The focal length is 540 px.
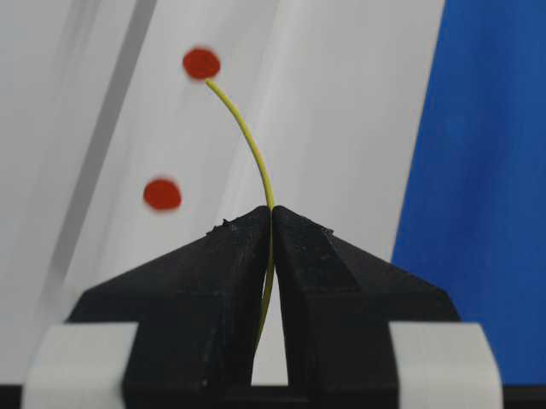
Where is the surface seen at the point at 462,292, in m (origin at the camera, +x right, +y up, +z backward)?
(0.101, -0.047, -0.275)

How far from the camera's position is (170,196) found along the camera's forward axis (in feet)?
0.777

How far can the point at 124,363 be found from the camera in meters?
0.065

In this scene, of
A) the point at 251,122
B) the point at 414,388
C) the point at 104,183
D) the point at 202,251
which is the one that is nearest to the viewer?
the point at 414,388

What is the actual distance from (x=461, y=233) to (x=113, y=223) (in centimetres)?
17.3

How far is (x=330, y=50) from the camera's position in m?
0.280

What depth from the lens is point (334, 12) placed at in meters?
0.284

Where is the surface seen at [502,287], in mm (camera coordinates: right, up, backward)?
(123, -45, -278)

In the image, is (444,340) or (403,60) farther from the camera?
(403,60)

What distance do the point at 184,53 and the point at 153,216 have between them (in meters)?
0.074

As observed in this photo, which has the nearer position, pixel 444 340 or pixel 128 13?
pixel 444 340

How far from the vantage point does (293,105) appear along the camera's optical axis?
0.273 meters

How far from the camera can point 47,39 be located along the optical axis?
255 mm

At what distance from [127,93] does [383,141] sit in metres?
0.128

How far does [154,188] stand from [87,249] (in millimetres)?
38

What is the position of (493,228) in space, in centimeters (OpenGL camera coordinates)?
(12.0, -1.5, -28.2)

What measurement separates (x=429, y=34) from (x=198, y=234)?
0.166 meters

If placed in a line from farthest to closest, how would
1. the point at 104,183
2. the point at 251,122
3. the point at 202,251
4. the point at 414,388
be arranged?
1. the point at 251,122
2. the point at 104,183
3. the point at 202,251
4. the point at 414,388

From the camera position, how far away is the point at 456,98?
29.0 centimetres

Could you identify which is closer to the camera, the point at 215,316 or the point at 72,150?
the point at 215,316

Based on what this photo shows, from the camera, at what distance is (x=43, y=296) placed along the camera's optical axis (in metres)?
0.241

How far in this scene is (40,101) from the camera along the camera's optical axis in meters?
0.251

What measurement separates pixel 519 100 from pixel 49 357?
0.952ft
